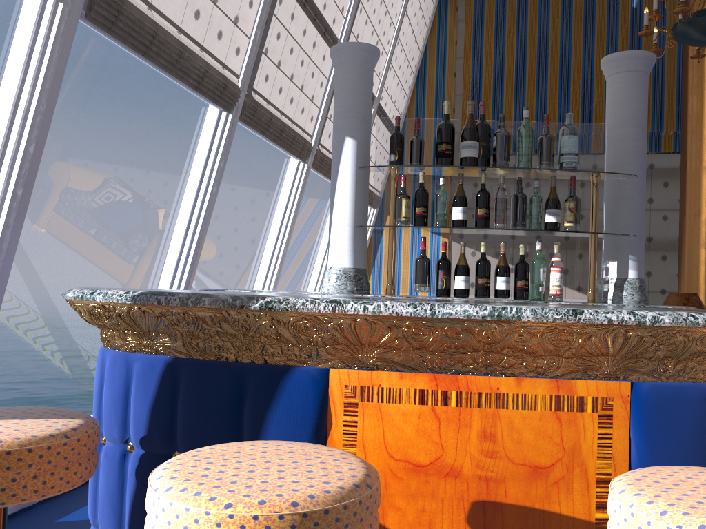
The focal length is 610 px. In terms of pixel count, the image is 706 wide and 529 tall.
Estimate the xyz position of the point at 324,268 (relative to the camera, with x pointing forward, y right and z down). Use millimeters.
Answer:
(6777, -463, -22)

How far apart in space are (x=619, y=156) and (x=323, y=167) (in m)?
3.30

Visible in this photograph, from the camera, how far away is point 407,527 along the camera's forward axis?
1.41 meters

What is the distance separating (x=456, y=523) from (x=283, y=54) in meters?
3.67

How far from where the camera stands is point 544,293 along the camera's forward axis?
2652 mm

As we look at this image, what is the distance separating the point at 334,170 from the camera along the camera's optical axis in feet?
9.10

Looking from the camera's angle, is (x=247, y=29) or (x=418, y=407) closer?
(x=418, y=407)

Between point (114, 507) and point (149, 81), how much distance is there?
2601 cm

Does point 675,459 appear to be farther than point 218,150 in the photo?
No

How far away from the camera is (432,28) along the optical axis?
26.8 ft

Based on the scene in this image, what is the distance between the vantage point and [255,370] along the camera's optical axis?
4.85ft

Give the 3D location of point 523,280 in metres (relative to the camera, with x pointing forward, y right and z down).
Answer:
(2.63, 0.68, 0.04)

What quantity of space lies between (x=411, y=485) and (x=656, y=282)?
6967 millimetres

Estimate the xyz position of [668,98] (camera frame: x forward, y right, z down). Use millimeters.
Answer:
(7373, 3643, -2086)

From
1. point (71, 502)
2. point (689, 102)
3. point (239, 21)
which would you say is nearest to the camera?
point (71, 502)

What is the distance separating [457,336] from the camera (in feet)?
4.50

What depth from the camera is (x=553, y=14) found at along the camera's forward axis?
25.3 feet

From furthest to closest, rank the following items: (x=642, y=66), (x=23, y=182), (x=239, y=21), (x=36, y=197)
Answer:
(x=36, y=197)
(x=239, y=21)
(x=642, y=66)
(x=23, y=182)

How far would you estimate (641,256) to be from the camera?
2.72 meters

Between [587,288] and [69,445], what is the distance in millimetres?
2221

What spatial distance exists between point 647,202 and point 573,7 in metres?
2.60

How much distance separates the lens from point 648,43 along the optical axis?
293 inches

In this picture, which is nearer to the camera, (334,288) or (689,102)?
(334,288)
